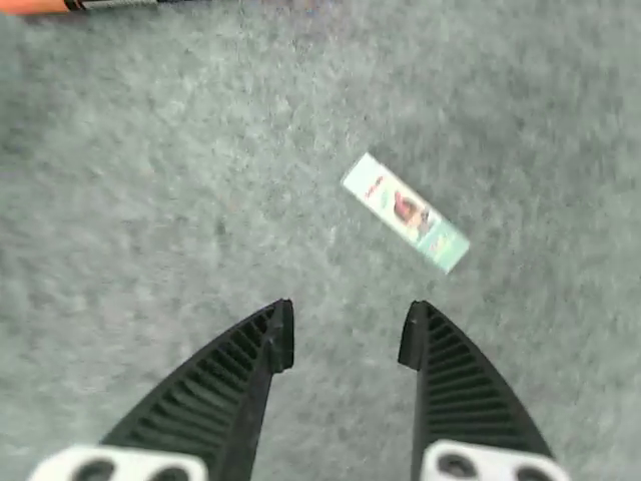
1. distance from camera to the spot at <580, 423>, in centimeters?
about 22.9cm
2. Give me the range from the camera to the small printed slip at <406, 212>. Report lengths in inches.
about 8.0in
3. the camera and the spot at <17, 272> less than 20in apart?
yes
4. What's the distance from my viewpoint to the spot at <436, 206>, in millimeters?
about 204mm
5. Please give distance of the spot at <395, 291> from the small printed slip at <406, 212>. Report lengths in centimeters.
about 3.7cm
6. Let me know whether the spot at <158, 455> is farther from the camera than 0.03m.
yes
